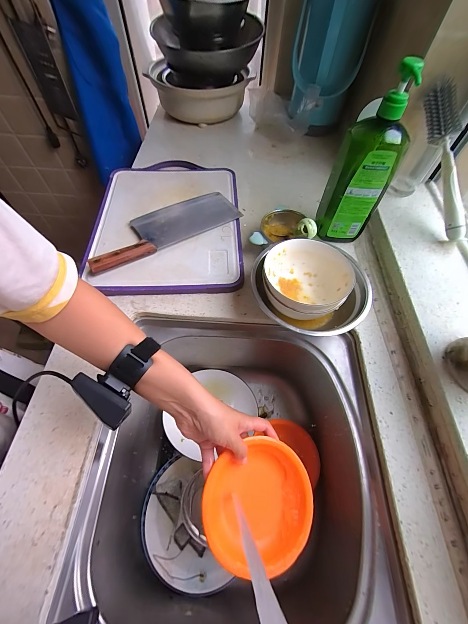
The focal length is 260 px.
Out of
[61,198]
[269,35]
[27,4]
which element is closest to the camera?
[27,4]

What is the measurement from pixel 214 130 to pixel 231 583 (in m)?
1.104

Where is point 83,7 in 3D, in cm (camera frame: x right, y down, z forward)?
(-32.9, -66.7, 57.0)

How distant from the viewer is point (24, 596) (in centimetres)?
27.8

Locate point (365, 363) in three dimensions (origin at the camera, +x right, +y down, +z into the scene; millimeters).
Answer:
(214, 84, 424)

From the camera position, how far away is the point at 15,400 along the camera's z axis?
424 mm

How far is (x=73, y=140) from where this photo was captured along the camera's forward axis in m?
0.795

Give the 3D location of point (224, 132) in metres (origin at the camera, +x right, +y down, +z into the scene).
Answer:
(-0.032, -0.579, 0.838)

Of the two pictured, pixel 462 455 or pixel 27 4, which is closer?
pixel 462 455

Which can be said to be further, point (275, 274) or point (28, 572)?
point (275, 274)

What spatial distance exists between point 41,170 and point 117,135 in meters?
0.344

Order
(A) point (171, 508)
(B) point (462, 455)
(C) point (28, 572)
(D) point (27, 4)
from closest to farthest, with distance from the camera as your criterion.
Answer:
1. (C) point (28, 572)
2. (B) point (462, 455)
3. (A) point (171, 508)
4. (D) point (27, 4)

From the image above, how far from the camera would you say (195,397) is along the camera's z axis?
30.2 centimetres

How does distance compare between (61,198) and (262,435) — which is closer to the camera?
(262,435)

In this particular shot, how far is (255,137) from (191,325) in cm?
69.6

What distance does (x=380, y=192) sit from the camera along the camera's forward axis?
454mm

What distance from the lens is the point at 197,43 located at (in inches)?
28.20

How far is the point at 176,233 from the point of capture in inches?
21.27

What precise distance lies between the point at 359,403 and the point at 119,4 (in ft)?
4.228

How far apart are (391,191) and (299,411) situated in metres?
0.536

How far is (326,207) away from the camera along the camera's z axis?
554 mm

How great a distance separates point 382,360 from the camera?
428 mm

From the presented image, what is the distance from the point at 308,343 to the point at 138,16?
147.0 centimetres
